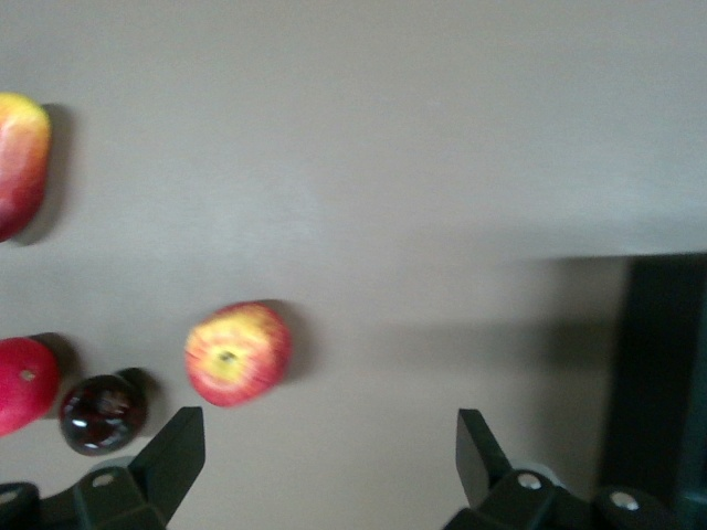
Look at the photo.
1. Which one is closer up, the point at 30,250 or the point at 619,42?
the point at 619,42
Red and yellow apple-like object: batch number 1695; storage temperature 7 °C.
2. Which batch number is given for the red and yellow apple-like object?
Batch number 1695
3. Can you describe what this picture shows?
A view between two black gripper fingers shows several fruit-like objects in reds, yellow and dark purple on the left, with a large dark object at the right edge.
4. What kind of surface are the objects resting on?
A plain, light grey surface
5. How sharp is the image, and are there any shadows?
The image is a little soft, with shadows falling to the right of the objects.
